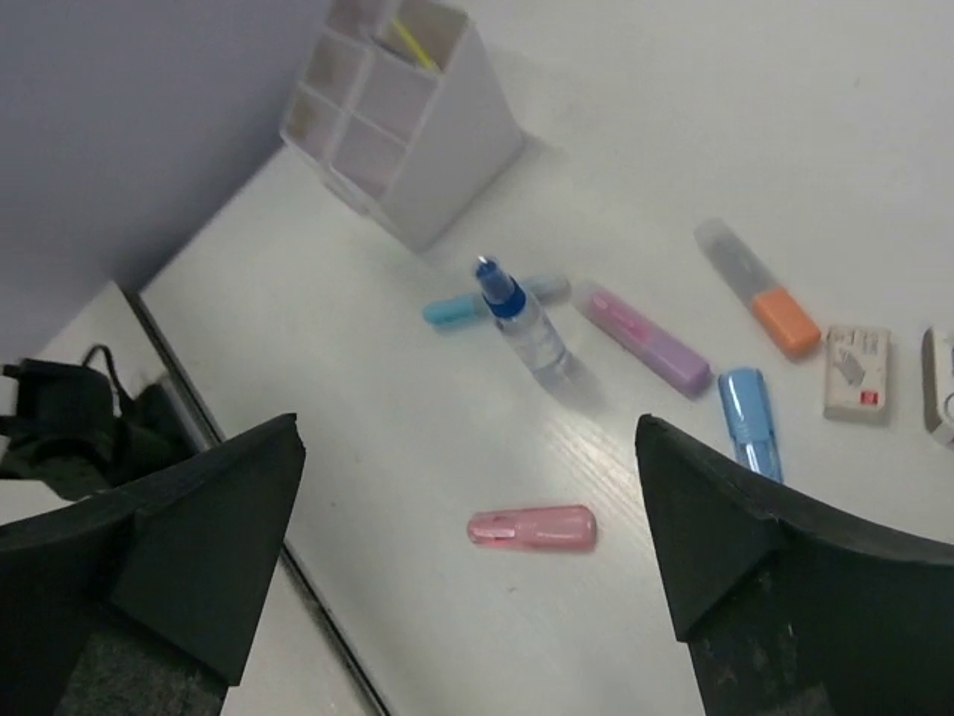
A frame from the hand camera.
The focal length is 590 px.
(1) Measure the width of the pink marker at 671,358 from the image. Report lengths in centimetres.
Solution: 2.4 cm
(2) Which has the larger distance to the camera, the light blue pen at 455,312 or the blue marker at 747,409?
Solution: the light blue pen
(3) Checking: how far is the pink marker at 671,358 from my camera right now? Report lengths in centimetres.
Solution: 38.2 cm
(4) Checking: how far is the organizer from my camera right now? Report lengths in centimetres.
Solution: 50.5 cm
